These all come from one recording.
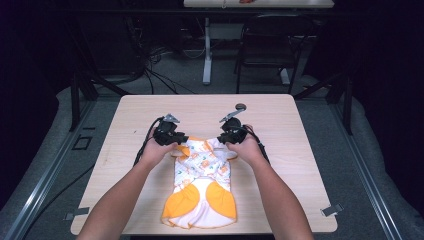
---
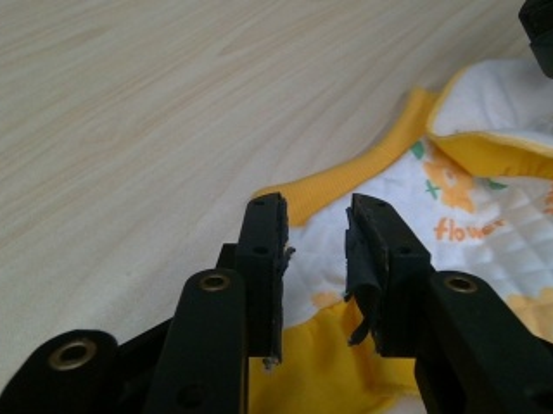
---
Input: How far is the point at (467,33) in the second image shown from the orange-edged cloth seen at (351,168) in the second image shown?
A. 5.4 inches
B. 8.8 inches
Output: A
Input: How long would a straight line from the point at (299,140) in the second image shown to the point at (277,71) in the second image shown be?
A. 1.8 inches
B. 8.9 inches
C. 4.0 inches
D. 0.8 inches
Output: A
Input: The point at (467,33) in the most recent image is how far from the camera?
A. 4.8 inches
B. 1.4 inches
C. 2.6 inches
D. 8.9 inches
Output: D
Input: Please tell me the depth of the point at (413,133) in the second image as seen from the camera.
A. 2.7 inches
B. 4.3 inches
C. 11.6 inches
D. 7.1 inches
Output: D
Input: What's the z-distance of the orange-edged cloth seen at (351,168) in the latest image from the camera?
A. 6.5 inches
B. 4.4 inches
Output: A
